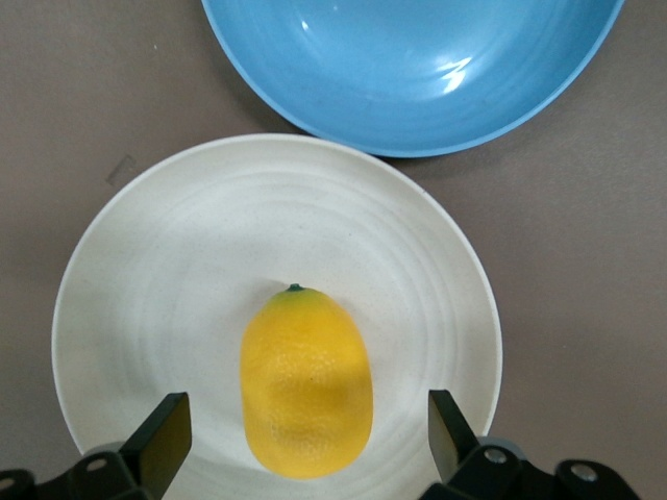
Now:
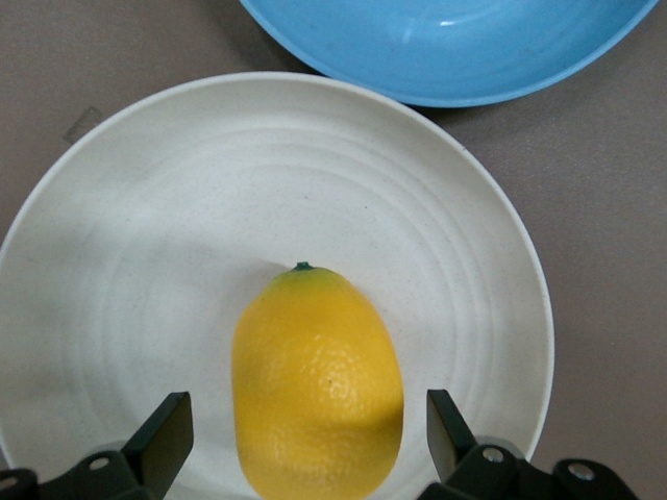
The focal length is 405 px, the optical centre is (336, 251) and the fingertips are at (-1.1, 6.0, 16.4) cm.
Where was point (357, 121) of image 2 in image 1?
[339, 167]
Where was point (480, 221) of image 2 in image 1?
[443, 247]
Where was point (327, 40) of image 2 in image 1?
[316, 98]
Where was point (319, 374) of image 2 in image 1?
[303, 373]
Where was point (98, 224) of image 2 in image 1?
[135, 251]
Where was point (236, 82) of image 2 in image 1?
[240, 142]
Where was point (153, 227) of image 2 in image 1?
[178, 252]
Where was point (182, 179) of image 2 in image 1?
[200, 214]
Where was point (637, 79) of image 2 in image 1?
[581, 122]
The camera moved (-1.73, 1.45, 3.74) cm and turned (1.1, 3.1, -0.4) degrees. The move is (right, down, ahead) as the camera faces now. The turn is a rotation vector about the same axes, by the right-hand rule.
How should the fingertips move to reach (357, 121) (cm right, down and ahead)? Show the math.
Same point in image 1: (339, 167)
Lens distortion: small
Without the rotation = (339, 167) rotated by (-1.1, -3.1, 0.4) degrees = (318, 175)
Disparity in y = 175 - 121 = 54 px
Pixels from centre = 175 - 251 = -76 px
Depth = (focal length * move down - pixels from centre * move ahead) / disparity = (405 * 1.45 - (-76) * 3.74) / 54 = (587.25 - (-284.24)) / 54 = 871.49 / 54 = 16.1 cm
Right of the camera = (x - centre x) * depth / focal length = (357 - 336) * 16.1 / 405 = 0.8 cm
Down from the camera = (y - centre y) * depth / focal length = (121 - 251) * 16.1 / 405 = -5.2 cm
From the fingertips = (right, down, depth) - fingertips = (0.8, -5.2, 16.1) - (-1.1, 6.0, 16.4) = (1.9, -11.2, -0.3) cm
If I closed now, would that point be between the fingertips? no
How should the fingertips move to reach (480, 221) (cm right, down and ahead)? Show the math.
Same point in image 1: (443, 247)
Lens distortion: small
Without the rotation = (443, 247) rotated by (-1.1, -3.1, 0.4) degrees = (420, 255)
Disparity in x = 420 - 480 = -60 px
Pixels from centre = 420 - 336 = 84 px
Depth = (focal length * move right - pixels from centre * move ahead) / disparity = (405 * (-1.73) - 84 * 3.74) / (-60) = (-700.65 - 314.16) / (-60) = -1014.81 / (-60) = 16.9 cm
Right of the camera = (x - centre x) * depth / focal length = (480 - 336) * 16.9 / 405 = 6.0 cm
Down from the camera = (y - centre y) * depth / focal length = (221 - 251) * 16.9 / 405 = -1.3 cm
From the fingertips = (right, down, depth) - fingertips = (6.0, -1.3, 16.9) - (-1.1, 6.0, 16.4) = (7.1, -7.3, 0.5) cm
If I closed now, would that point be between the fingertips? no
